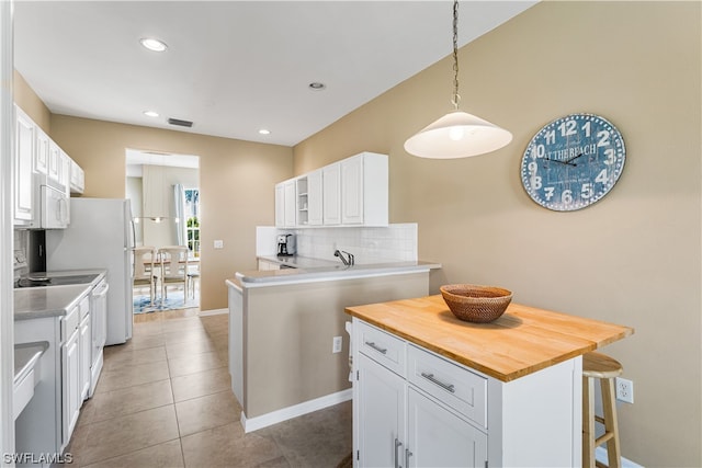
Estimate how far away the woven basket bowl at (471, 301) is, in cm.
139.4
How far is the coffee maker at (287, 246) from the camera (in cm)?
532.4
